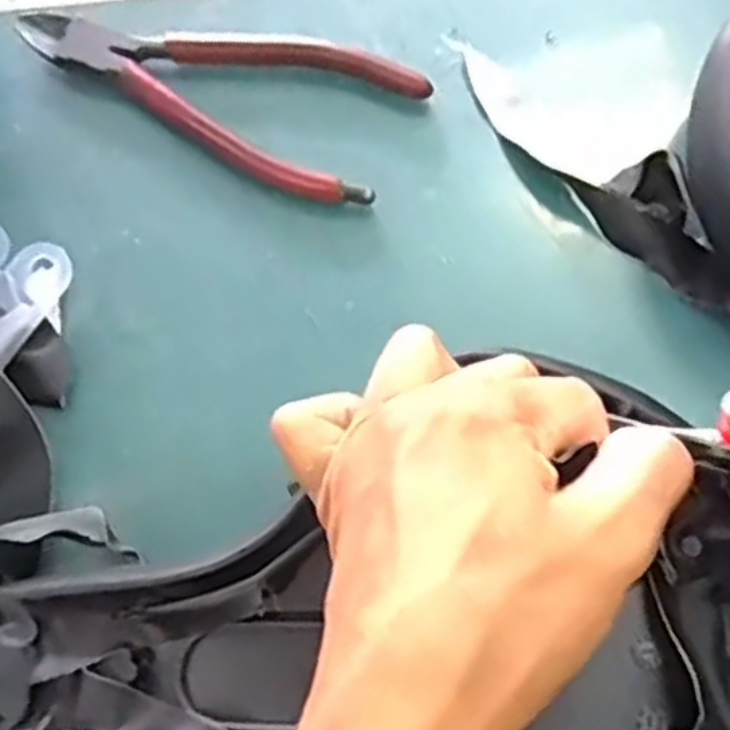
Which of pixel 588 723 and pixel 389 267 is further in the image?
pixel 389 267

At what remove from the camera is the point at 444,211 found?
1.151 feet

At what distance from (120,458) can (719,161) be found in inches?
8.93

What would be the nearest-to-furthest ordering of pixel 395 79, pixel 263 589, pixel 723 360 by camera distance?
pixel 263 589
pixel 723 360
pixel 395 79

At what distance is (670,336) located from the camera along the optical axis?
13.07 inches

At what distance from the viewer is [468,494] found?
0.616 feet

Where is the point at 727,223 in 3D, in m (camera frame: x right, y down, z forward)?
(0.122, -0.047, 0.307)

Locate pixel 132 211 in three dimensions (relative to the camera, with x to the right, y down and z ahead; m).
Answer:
(-0.088, -0.058, 0.355)

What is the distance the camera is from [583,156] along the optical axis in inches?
13.75

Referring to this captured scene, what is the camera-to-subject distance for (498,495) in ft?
0.613

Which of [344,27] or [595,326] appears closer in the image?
[595,326]

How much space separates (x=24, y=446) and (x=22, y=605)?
69 millimetres

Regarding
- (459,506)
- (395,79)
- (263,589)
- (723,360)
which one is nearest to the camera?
(459,506)

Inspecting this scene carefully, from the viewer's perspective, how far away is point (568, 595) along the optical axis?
17.9 cm

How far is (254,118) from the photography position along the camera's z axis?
367 millimetres

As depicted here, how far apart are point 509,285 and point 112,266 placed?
0.148 metres

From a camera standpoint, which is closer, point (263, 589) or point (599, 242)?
point (263, 589)

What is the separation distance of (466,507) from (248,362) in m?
0.162

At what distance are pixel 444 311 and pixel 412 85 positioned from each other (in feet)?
0.301

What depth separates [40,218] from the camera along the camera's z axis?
358mm

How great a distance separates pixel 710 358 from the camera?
32.8cm

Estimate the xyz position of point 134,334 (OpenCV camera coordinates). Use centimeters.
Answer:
(-8.4, -1.1, 33.9)
